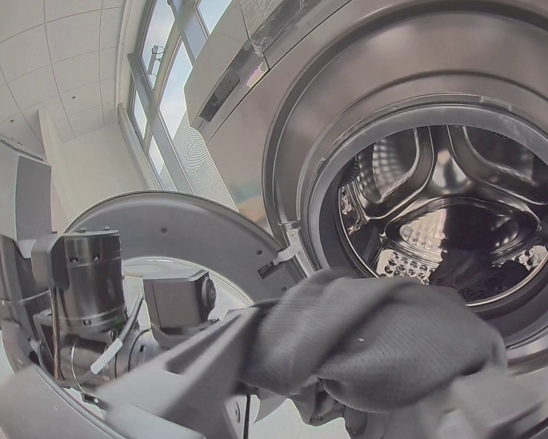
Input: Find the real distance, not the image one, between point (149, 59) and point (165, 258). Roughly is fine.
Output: 268 centimetres
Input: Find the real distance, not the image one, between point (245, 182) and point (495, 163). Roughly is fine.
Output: 46 centimetres
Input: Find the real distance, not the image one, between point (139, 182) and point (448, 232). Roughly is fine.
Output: 378 centimetres
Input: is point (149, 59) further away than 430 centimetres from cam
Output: no
